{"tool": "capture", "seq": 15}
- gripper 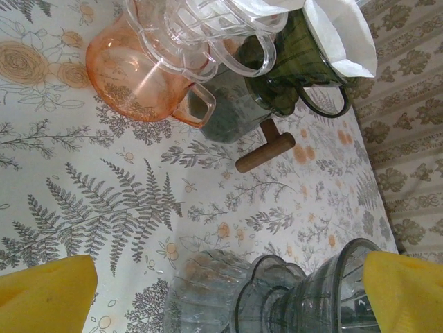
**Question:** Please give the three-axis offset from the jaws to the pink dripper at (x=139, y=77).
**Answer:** left by 9.7 centimetres, then up by 3.1 centimetres, then forward by 24.4 centimetres

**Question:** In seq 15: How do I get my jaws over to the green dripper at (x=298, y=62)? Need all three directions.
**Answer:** right by 6.3 centimetres, then up by 5.1 centimetres, then forward by 18.4 centimetres

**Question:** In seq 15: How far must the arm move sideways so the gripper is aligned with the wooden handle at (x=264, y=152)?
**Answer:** right by 4.4 centimetres

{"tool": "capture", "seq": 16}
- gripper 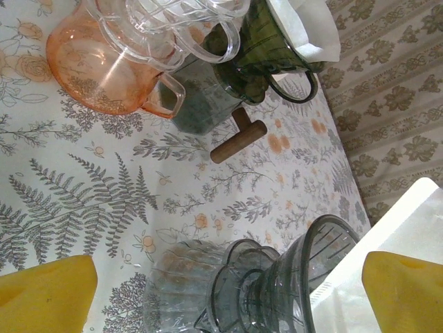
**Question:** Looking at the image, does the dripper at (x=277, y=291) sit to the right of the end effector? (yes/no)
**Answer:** yes

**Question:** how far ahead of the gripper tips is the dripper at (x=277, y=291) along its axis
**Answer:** 3.6 centimetres

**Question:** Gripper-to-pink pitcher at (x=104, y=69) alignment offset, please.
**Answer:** left by 13.2 centimetres, then up by 4.0 centimetres

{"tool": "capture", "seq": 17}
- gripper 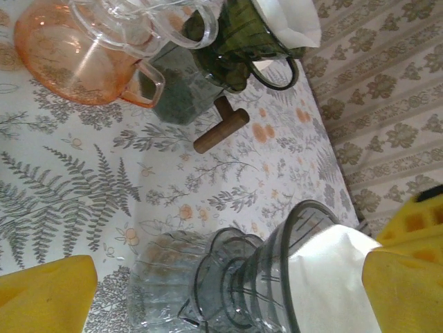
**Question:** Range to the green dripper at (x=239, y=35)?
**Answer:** 23.9 centimetres

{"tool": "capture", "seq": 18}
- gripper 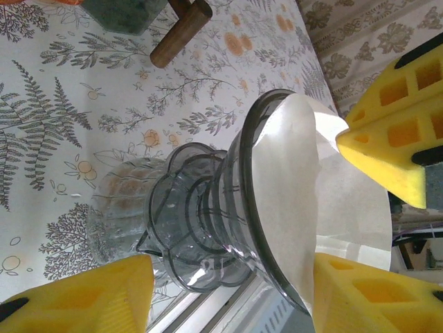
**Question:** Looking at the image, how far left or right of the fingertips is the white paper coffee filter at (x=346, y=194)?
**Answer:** right by 6.2 centimetres

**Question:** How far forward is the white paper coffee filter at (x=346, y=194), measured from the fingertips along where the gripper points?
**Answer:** 5.2 centimetres

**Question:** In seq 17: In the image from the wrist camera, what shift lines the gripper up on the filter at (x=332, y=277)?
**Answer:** right by 5.4 centimetres, then down by 4.0 centimetres

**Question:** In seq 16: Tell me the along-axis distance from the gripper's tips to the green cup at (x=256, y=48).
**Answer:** 19.9 centimetres

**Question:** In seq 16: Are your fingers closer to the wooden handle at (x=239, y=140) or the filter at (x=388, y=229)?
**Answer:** the filter

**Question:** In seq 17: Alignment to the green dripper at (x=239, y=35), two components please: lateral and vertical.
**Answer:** right by 1.1 centimetres, then up by 7.3 centimetres

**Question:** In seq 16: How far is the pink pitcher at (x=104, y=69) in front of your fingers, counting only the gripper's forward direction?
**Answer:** 23.5 centimetres

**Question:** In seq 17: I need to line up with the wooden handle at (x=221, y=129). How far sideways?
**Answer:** left by 0.5 centimetres

